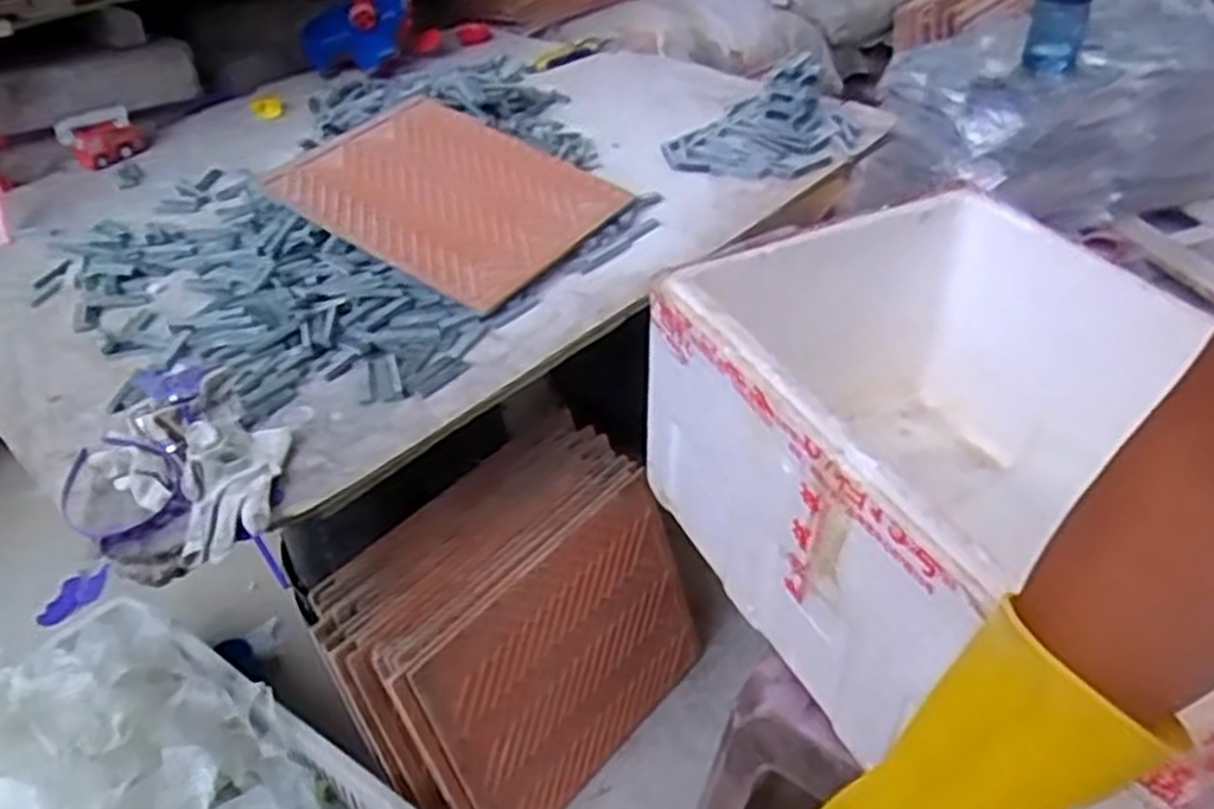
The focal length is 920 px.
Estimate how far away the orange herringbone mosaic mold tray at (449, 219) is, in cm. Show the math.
Opposite edges: (264, 182), (633, 199)
Physical span ≈ 41.9 cm
Apparent span = sqrt((633 - 264)^2 + (199 - 182)^2) = 369 px
Depth = focal length * physical span / apparent span = 920 * 41.9 / 369 = 104.5 cm
